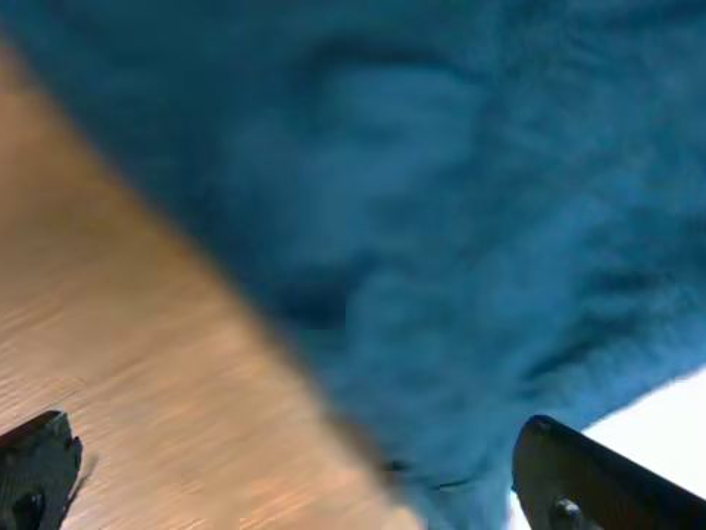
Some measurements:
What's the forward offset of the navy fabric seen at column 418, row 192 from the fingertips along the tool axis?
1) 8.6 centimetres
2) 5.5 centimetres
1)
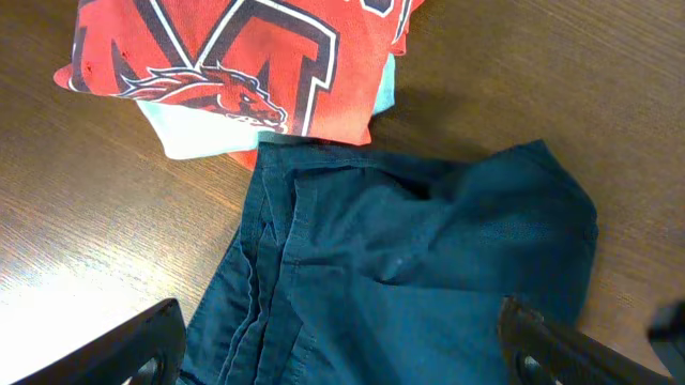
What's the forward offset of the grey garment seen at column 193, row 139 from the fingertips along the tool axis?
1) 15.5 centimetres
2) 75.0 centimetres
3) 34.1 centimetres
1)
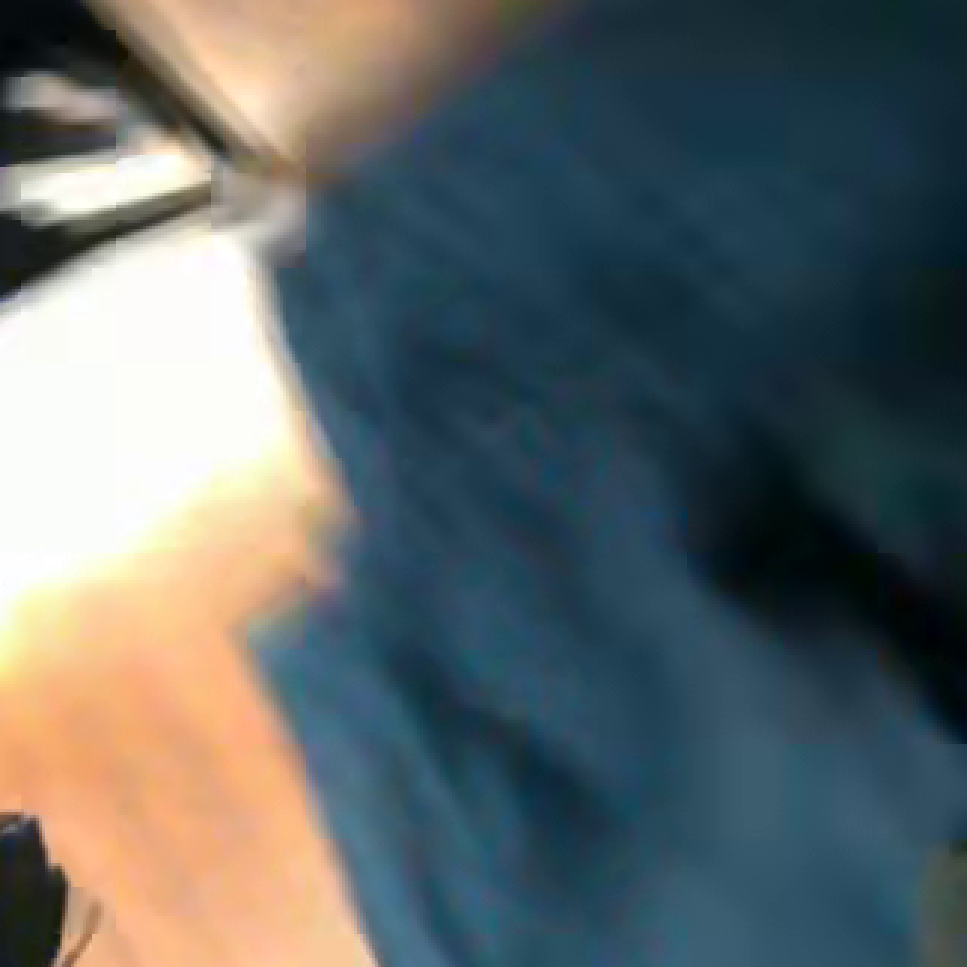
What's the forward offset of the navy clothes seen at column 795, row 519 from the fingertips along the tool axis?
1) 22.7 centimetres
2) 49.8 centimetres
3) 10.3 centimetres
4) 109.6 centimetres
3)
